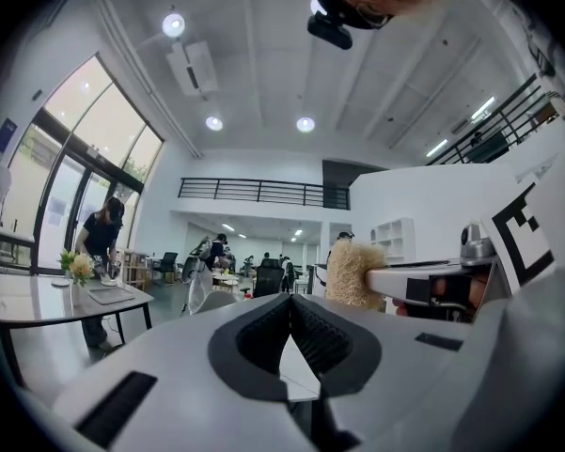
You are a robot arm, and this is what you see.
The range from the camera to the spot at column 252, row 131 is 4.83 m.
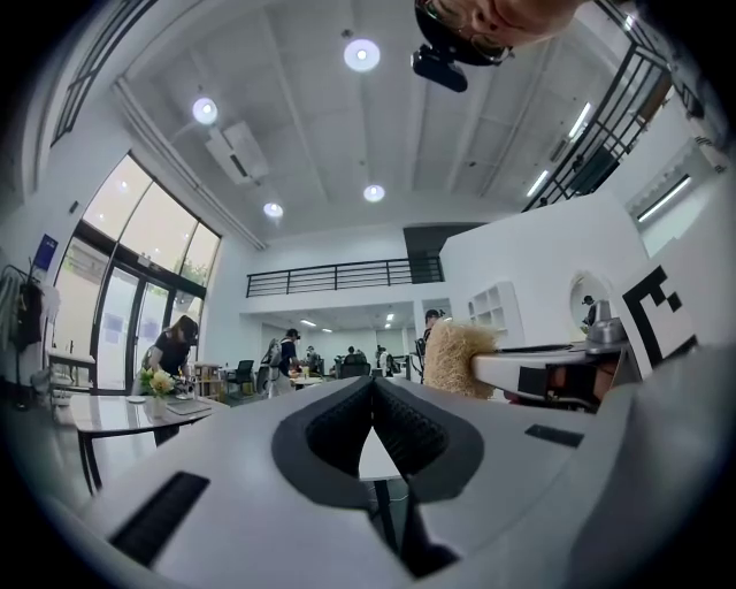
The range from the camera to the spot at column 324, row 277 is 4.97 m.
